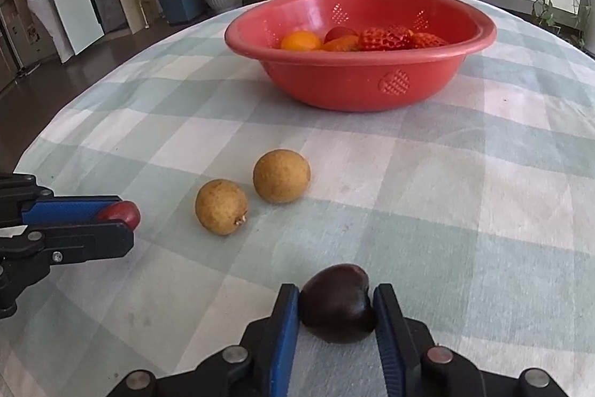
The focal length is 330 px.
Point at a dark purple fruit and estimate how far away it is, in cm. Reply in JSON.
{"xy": [334, 308], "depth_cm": 10.9}
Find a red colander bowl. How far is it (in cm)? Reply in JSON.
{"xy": [353, 82], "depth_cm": 17.3}
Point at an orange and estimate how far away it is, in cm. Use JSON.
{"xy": [302, 40], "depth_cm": 23.6}
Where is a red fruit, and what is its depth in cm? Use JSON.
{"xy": [126, 212], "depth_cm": 13.6}
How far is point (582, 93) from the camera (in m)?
0.226
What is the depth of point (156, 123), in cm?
23.7
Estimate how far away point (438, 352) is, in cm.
8.0
